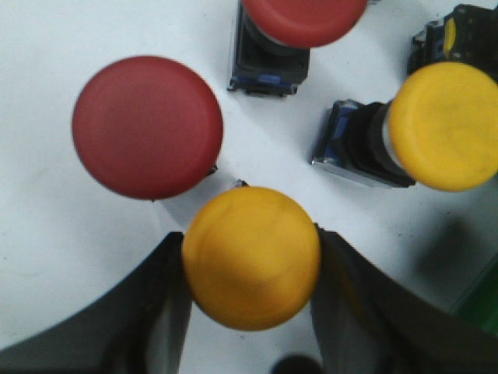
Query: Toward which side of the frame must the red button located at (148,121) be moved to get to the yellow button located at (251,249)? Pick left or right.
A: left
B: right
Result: B
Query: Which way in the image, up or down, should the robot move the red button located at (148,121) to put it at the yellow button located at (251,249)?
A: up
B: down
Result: B
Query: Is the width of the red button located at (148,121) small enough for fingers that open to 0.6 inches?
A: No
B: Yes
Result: A
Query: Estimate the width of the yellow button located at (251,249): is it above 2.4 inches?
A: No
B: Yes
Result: A
